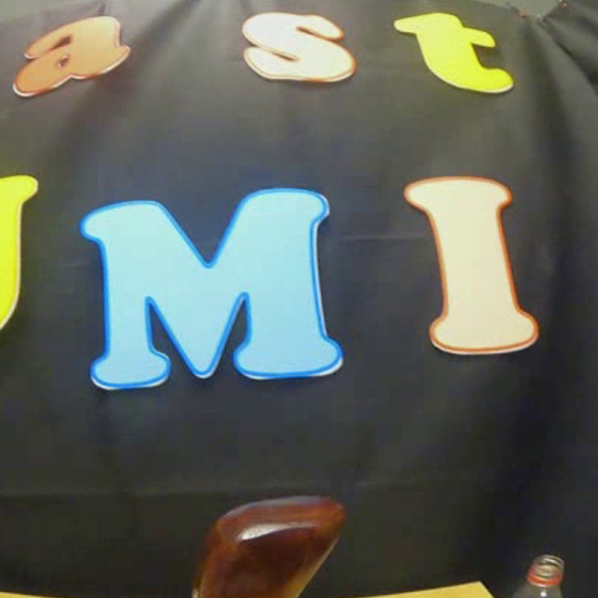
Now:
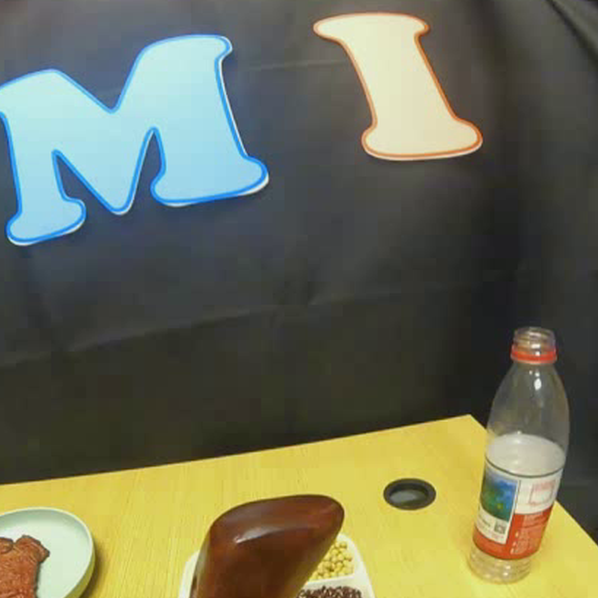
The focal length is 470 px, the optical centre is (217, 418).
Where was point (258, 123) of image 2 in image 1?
[341, 301]
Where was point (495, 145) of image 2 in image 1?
[546, 334]
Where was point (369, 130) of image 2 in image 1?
[439, 319]
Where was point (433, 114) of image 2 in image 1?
[499, 303]
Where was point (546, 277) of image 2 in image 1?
[567, 462]
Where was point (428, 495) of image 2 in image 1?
out of view
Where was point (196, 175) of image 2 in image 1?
[277, 350]
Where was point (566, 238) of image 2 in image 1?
[591, 424]
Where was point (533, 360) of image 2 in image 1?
[543, 584]
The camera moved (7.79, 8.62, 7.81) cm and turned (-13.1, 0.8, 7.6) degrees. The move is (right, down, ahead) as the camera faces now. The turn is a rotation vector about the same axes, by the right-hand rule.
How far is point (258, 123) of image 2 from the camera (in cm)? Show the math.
Same point in image 1: (341, 301)
Lens distortion: too large to triangulate
Depth by eye: about 48.4 cm
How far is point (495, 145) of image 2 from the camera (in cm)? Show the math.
Same point in image 1: (546, 334)
Lens distortion: too large to triangulate
Depth by eye: about 45.3 cm
